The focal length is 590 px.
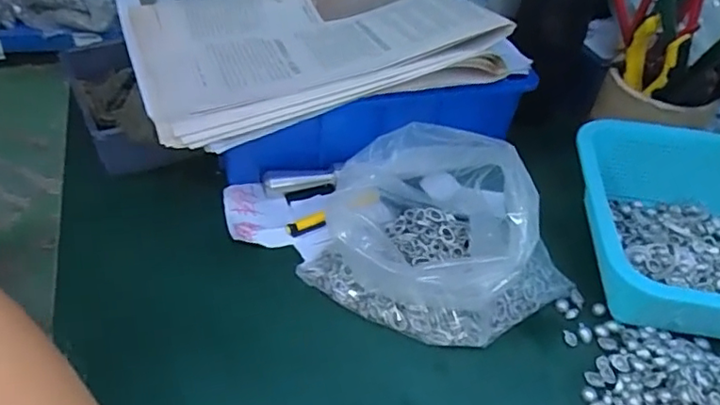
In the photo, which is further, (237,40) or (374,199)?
(237,40)

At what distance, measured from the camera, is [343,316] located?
1.374ft

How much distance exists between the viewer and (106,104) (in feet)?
1.65

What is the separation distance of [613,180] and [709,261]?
0.318 ft

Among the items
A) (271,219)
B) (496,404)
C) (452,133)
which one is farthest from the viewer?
(271,219)

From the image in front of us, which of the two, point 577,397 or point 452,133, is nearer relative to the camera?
point 577,397

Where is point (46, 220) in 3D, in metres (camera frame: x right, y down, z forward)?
(-0.776, 0.046, 1.451)

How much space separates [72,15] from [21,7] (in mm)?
301

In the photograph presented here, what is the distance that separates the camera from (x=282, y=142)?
497mm

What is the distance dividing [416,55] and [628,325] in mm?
254

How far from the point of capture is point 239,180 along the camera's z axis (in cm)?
50.2

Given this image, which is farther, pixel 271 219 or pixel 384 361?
pixel 271 219

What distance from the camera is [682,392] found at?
37.0 cm

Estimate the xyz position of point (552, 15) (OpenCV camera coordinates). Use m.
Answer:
(0.171, -0.166, 0.519)

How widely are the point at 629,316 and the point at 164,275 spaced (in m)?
0.35

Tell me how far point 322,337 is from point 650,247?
0.28 meters

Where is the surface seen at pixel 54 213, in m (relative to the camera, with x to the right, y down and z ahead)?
(-0.761, 0.027, 1.456)

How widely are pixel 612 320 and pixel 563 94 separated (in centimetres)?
24.8

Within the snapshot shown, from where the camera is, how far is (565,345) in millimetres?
414

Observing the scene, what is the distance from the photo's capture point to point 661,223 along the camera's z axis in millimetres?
499

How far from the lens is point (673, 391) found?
375 mm

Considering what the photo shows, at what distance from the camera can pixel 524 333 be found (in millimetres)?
419

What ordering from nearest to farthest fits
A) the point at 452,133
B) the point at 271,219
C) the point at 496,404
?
the point at 496,404, the point at 452,133, the point at 271,219
